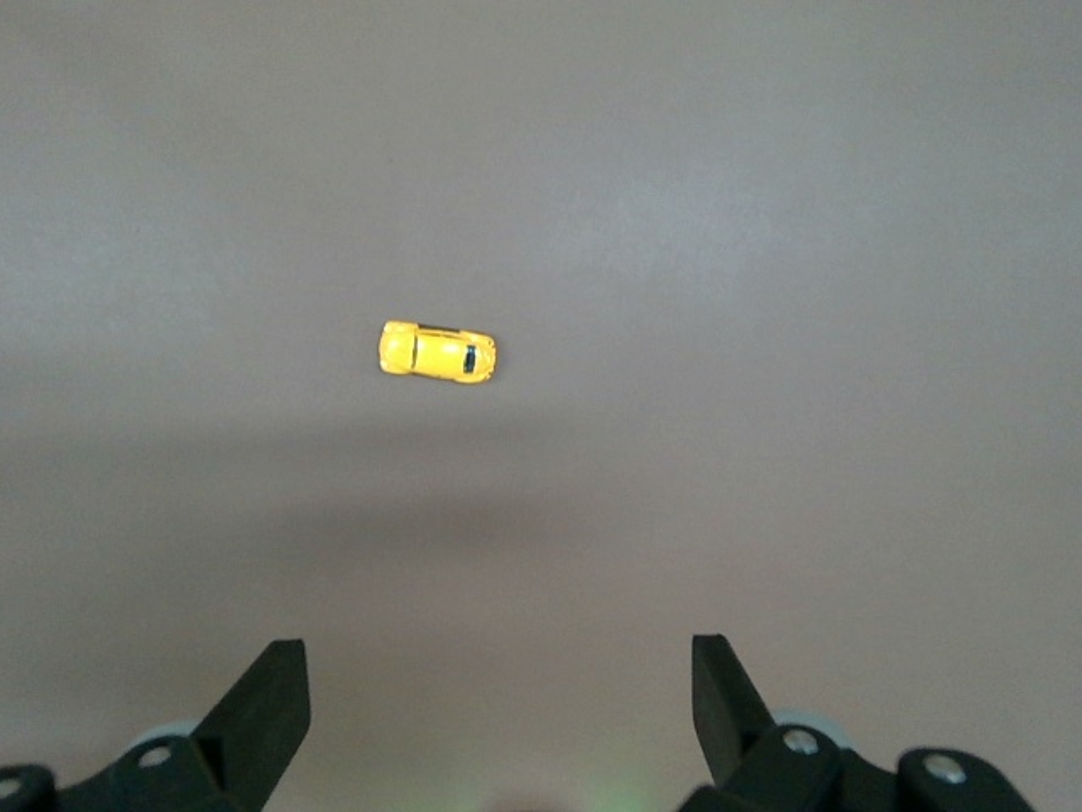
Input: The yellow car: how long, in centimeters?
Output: 10.5
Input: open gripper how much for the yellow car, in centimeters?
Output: 4.3
